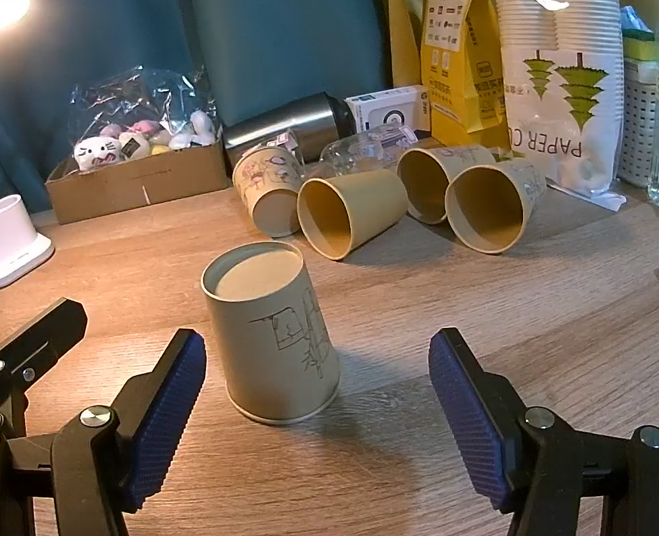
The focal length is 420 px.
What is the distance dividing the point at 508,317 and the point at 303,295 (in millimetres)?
154

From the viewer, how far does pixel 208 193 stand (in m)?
0.534

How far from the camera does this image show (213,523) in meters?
0.176

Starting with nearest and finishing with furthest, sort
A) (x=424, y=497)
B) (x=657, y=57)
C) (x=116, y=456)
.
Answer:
1. (x=116, y=456)
2. (x=424, y=497)
3. (x=657, y=57)

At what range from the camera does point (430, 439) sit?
20.5 centimetres

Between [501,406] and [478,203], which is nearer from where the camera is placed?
[501,406]

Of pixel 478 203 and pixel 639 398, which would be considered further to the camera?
pixel 478 203

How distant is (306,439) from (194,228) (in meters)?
0.307

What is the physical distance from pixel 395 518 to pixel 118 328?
0.851 feet

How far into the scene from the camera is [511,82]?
394 mm

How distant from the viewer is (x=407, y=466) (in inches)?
7.64

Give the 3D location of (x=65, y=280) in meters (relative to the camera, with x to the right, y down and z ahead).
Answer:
(-0.283, 0.020, 0.386)

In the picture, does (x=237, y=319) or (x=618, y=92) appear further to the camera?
(x=618, y=92)

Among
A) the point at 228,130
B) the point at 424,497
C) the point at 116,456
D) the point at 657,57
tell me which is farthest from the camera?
the point at 228,130

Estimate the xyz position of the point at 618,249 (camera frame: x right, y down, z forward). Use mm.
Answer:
(252, -10, 300)

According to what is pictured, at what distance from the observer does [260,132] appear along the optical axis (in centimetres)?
52.6

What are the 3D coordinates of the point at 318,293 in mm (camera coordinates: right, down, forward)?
(-8, 20, 327)

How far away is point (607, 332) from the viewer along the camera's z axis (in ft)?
0.772

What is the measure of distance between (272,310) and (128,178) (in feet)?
1.344

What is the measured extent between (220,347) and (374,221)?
0.186m

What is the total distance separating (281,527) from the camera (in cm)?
17.3

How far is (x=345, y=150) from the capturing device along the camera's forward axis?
440 mm

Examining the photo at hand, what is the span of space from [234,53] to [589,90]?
45.0 cm
